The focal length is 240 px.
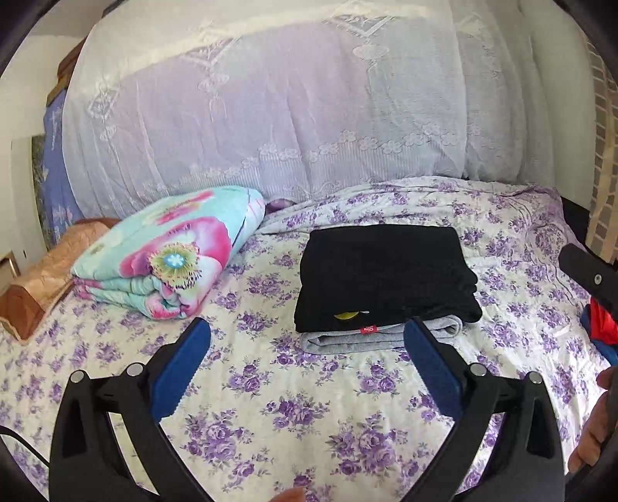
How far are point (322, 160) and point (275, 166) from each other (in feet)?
0.439

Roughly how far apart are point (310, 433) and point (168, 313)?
0.282 metres

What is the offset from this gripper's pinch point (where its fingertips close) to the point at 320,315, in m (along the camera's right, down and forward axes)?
(0.016, 0.039, 0.147)

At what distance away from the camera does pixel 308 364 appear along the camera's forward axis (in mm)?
284

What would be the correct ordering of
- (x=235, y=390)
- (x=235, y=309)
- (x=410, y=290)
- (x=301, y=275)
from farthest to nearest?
(x=235, y=309) > (x=301, y=275) > (x=410, y=290) > (x=235, y=390)

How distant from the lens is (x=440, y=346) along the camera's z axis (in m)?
0.077

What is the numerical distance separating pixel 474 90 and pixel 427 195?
36.3 centimetres

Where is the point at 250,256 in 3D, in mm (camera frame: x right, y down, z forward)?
(-126, 6, 530)

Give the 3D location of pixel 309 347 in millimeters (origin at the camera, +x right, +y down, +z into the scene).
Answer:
(4, 126, 302)

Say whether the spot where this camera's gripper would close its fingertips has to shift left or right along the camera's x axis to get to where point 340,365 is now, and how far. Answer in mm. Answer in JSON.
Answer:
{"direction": "right", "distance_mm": 44}

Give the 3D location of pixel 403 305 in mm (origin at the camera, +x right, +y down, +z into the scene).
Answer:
(120, 63, 270)

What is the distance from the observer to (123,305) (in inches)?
14.43

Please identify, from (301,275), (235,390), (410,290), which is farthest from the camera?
(301,275)

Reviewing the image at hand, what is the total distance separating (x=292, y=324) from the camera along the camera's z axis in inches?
13.86

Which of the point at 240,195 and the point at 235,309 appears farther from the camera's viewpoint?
the point at 240,195

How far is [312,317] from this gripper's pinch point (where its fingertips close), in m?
0.155

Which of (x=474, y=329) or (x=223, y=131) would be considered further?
(x=223, y=131)

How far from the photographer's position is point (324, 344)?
303mm

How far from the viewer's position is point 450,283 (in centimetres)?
28.6

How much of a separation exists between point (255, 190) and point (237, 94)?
0.291 m

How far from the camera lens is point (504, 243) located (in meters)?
0.423

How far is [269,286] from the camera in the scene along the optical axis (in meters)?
0.438

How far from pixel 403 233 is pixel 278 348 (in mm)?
251

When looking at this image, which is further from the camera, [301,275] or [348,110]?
[348,110]

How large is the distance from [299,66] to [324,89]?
0.099 metres

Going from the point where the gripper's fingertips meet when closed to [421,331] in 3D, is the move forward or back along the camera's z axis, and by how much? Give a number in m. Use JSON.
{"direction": "back", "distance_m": 0.039}

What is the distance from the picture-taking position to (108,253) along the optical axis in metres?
0.400
